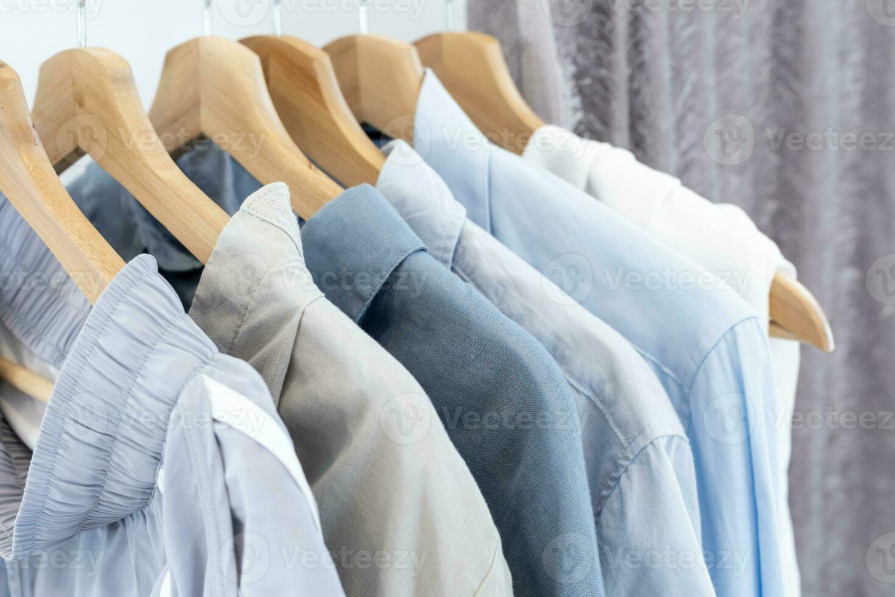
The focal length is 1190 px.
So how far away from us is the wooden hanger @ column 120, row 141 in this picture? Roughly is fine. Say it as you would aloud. Seventy-five centimetres
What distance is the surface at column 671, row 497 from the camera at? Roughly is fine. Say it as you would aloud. Sixty-eight centimetres
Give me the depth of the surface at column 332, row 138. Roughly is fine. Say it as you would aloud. Eighty-five centimetres
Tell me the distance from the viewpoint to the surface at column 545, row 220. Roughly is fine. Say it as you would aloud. Eighty-two centimetres
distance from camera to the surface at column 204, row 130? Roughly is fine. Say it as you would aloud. Eighty-two centimetres
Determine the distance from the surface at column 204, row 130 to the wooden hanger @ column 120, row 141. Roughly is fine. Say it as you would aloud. Eight centimetres
